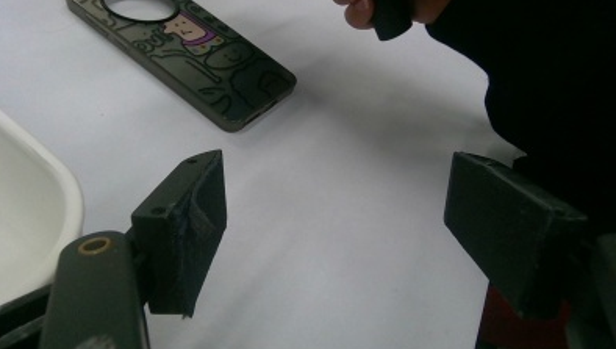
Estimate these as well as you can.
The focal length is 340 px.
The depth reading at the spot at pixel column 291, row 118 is 250 mm.
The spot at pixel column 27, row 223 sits 151 mm from the camera.
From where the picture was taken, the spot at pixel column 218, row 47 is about 251 mm away.
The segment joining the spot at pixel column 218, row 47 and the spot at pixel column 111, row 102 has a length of 87 mm.
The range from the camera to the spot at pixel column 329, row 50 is 321 mm.
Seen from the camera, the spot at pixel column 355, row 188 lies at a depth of 231 mm.
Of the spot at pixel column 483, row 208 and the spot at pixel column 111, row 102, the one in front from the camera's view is the spot at pixel column 483, row 208.
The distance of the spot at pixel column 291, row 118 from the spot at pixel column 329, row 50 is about 109 mm.
